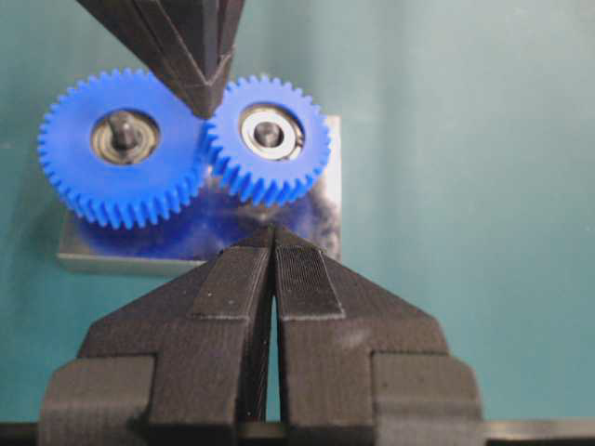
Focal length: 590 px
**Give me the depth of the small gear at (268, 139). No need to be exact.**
25 cm

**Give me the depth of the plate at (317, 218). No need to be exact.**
29 cm

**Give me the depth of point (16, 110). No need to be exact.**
33 cm

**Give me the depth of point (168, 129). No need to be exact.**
26 cm

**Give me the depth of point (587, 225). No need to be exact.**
32 cm

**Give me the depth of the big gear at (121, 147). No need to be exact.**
26 cm

